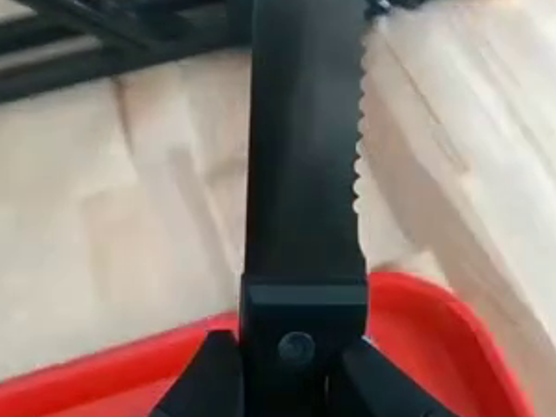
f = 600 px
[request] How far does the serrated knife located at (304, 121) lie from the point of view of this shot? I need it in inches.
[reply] Estimated at 3.7 inches.
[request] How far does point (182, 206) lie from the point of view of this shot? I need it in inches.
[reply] Estimated at 16.5 inches.
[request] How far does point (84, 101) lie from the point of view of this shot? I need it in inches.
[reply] Estimated at 18.3 inches.
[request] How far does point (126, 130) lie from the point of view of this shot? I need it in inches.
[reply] Estimated at 17.8 inches.
